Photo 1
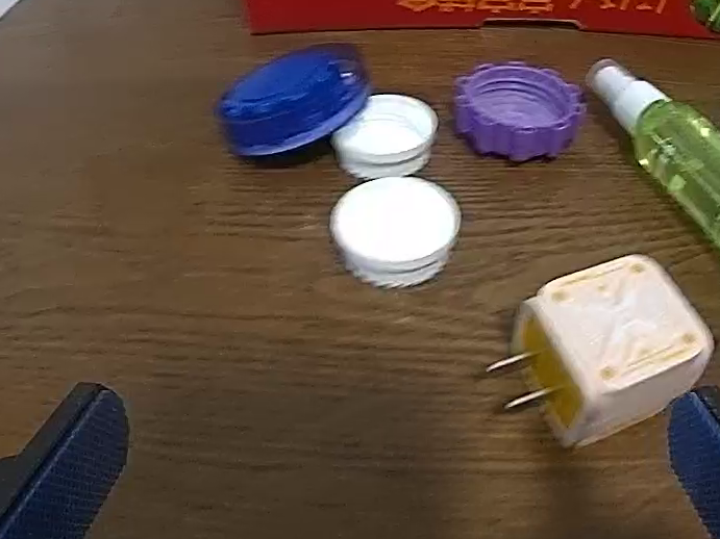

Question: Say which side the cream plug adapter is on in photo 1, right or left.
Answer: right

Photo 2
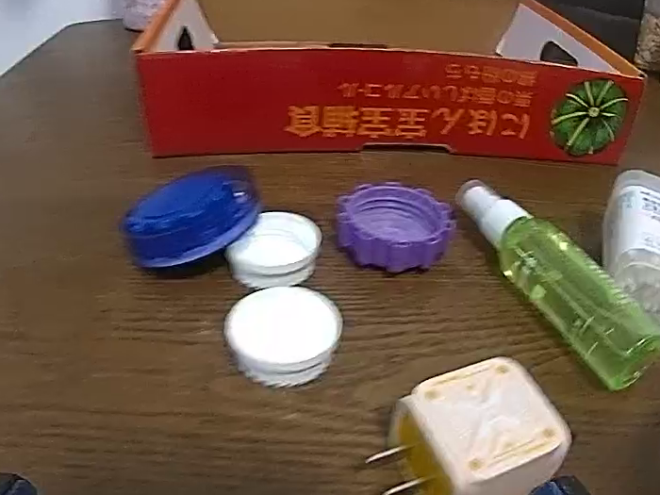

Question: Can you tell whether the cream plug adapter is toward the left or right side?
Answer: right

